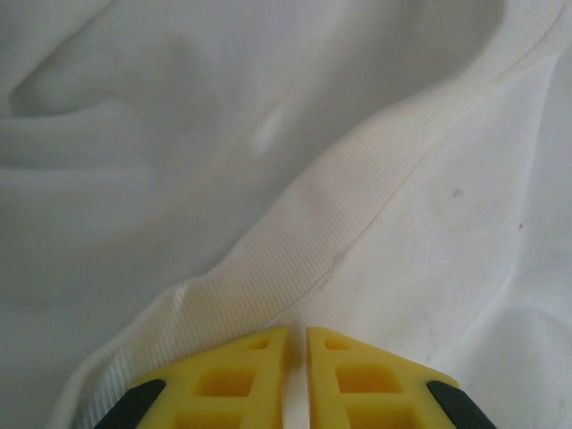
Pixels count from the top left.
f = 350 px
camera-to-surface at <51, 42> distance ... 8.1 cm
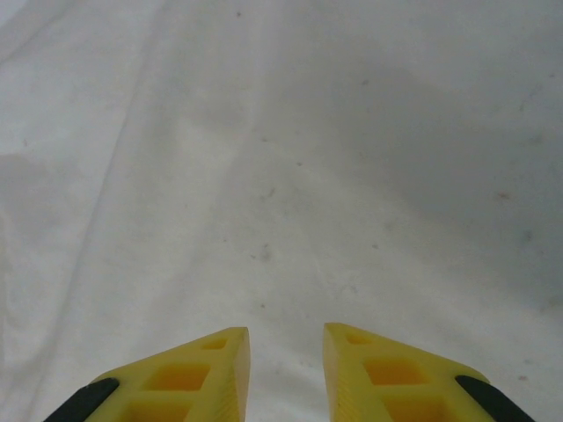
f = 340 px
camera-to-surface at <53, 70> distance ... 19.1 cm
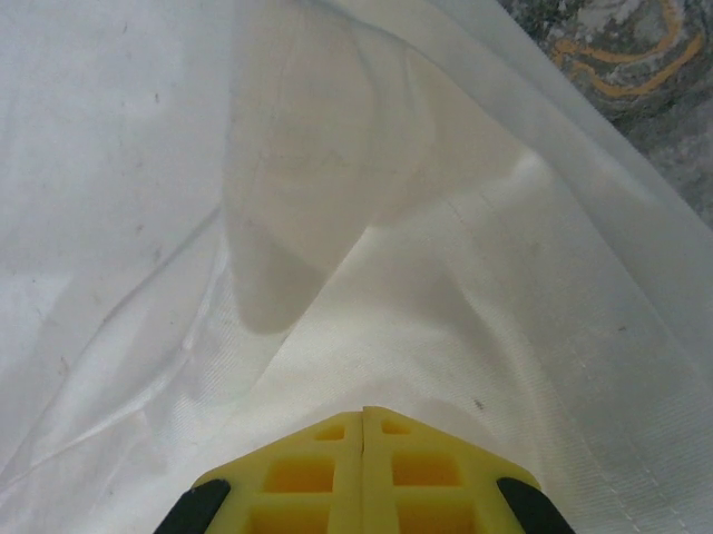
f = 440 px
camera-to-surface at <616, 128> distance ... 8.3 cm
